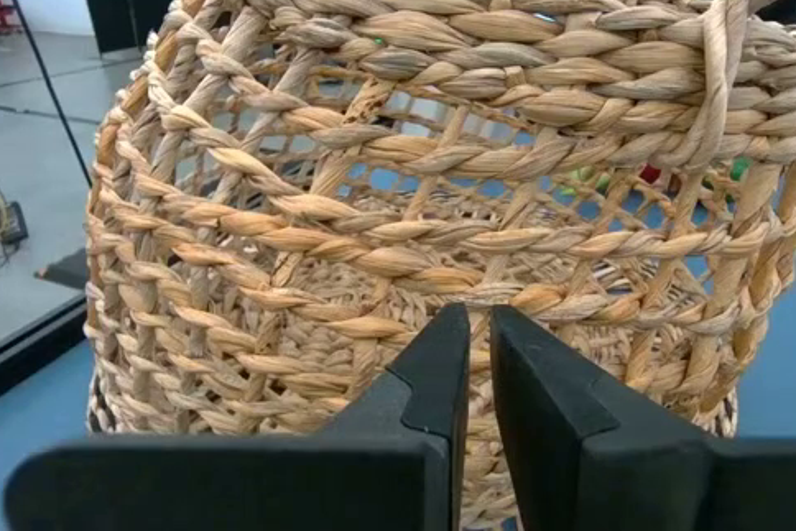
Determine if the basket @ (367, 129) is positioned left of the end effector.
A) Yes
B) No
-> A) Yes
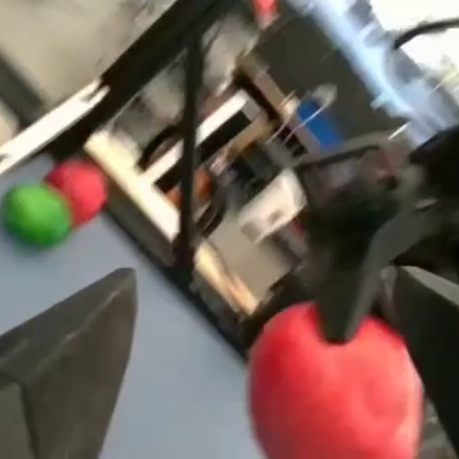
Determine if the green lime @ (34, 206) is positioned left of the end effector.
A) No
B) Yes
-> B) Yes
